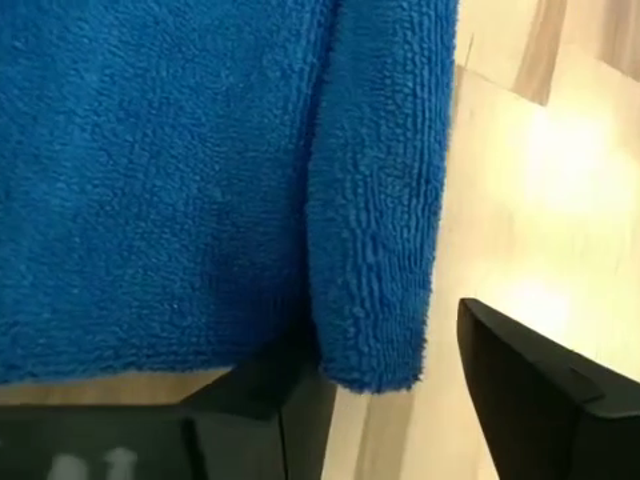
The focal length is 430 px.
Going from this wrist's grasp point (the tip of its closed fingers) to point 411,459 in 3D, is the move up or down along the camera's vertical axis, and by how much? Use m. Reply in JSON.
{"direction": "down", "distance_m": 0.046}

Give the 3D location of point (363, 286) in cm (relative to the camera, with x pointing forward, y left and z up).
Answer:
(8.4, -0.9, -0.9)

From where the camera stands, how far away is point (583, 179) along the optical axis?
0.486 ft

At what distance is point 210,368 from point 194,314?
12 millimetres

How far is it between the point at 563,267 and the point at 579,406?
10.6cm

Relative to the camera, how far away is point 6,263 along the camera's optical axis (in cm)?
8.5

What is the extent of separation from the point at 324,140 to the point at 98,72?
0.155 ft

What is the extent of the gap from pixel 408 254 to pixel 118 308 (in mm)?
60

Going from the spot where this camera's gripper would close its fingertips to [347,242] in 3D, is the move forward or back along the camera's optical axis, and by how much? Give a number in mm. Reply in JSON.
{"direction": "back", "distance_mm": 23}

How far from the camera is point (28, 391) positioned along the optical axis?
0.093 metres

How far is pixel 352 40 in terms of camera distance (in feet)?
0.304

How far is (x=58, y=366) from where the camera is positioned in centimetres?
8.6

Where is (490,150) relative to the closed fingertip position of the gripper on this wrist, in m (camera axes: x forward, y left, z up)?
(0.025, -0.035, 0.049)

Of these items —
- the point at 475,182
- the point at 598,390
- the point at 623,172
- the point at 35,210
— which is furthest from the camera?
the point at 623,172

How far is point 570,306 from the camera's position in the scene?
0.148 metres

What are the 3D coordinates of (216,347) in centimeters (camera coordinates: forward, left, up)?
(9.5, 2.2, -2.3)

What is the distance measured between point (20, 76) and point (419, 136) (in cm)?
7.8

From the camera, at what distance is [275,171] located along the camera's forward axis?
9.7 cm

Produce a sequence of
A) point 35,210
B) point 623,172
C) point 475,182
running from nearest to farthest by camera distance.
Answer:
point 35,210 < point 475,182 < point 623,172

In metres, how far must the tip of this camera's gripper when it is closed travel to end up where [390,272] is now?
0.028

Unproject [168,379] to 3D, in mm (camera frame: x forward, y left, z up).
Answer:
(102, 35, -32)

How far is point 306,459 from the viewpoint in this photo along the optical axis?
72 millimetres

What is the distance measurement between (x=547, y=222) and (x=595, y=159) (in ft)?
0.110

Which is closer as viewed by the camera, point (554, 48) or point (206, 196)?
point (206, 196)

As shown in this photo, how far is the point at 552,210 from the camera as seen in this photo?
0.143 metres

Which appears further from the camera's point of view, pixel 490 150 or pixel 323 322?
pixel 490 150

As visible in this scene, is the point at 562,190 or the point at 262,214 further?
the point at 562,190
